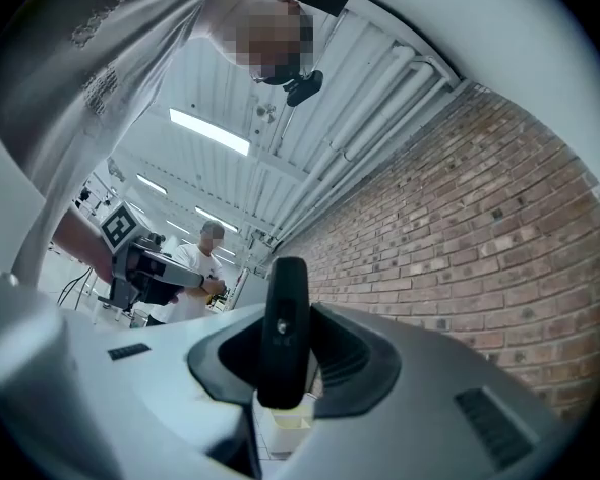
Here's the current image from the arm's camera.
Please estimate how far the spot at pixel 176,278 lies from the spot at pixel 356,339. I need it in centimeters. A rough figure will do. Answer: Straight line: 26 centimeters.
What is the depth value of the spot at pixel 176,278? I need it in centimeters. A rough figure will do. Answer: Depth: 20 centimeters.
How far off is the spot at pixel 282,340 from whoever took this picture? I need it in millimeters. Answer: 68 millimeters.
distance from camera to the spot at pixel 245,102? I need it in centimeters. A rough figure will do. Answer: The depth is 124 centimeters.
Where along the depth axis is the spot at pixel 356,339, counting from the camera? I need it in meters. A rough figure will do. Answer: The depth is 0.07 meters.
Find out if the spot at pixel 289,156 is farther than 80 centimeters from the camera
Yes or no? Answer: yes
